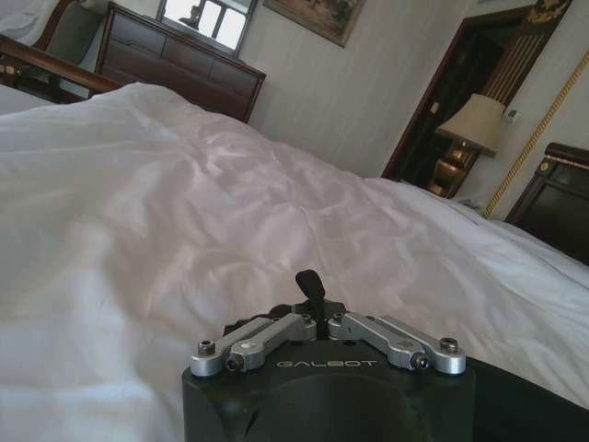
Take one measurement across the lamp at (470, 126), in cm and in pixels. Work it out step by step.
Actual span ~ 33.9 cm
Edge pixels: (464, 146), (482, 95)
Apparent span = sqrt((482 - 464)**2 + (146 - 95)**2) = 54 px
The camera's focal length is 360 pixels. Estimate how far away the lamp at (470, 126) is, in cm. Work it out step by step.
Distance = focal length * actual span / apparent span = 360 * 33.9 / 54 = 226.0 cm
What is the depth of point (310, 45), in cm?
321.1
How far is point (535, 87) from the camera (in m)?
2.373
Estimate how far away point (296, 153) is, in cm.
139.1
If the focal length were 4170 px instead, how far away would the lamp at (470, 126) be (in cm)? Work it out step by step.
Distance = focal length * actual span / apparent span = 4170 * 33.9 / 54 = 2617.8 cm
